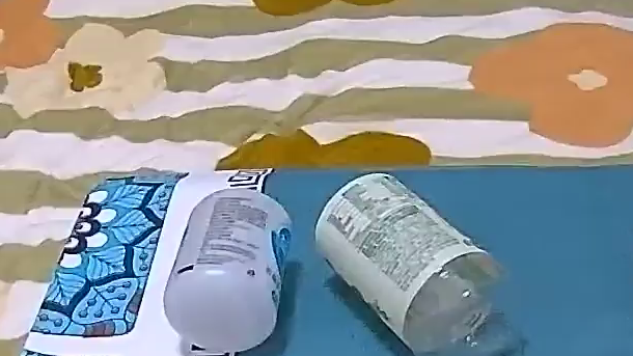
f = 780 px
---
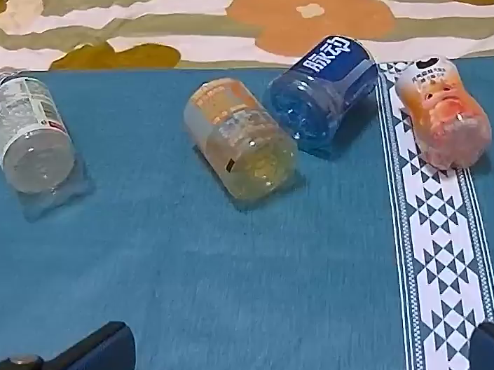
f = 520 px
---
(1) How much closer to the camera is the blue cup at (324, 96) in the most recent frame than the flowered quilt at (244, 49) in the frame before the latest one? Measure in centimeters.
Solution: 67.5
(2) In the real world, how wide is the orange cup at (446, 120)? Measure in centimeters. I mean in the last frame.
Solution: 5.5
